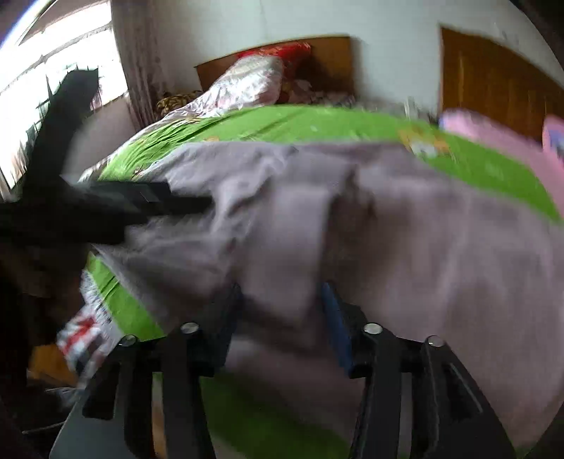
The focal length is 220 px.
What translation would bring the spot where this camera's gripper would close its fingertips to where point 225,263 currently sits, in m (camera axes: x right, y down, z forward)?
(-0.045, -0.014, 0.031)

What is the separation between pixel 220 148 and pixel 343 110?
32.2cm

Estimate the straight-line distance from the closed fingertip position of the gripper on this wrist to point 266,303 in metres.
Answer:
0.014

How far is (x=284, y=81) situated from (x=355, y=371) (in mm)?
1455

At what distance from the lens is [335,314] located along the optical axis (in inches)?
3.66

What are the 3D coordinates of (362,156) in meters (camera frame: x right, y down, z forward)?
(0.089, -0.088, 0.223)

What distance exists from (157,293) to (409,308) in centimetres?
18.6

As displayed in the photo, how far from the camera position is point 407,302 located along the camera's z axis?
0.400 ft

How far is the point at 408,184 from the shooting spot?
0.181m

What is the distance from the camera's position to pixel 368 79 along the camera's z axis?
1156mm

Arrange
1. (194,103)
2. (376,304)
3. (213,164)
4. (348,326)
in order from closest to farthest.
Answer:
(348,326), (376,304), (213,164), (194,103)

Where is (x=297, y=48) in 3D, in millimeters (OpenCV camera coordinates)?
(98, -1300, 1105)

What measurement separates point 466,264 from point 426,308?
0.055 metres

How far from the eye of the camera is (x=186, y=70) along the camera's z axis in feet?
5.495

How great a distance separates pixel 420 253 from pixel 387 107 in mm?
1376

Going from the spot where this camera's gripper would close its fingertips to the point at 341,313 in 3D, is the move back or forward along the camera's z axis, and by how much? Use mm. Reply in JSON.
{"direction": "back", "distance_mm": 41}

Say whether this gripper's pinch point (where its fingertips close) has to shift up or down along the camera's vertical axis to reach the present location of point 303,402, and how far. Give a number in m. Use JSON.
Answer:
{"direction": "down", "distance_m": 0.057}

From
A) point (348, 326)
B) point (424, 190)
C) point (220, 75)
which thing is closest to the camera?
point (348, 326)

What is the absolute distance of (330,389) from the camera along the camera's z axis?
0.096 metres

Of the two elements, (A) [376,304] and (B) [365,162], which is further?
(B) [365,162]

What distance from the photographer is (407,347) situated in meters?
0.070

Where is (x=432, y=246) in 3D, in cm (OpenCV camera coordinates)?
(11.8, 0.9, 14.3)

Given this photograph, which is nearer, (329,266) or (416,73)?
(329,266)

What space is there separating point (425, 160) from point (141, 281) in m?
0.371

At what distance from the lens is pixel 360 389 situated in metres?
0.093

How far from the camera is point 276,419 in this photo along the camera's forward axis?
0.294 feet

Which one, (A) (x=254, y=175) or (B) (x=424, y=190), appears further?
(A) (x=254, y=175)
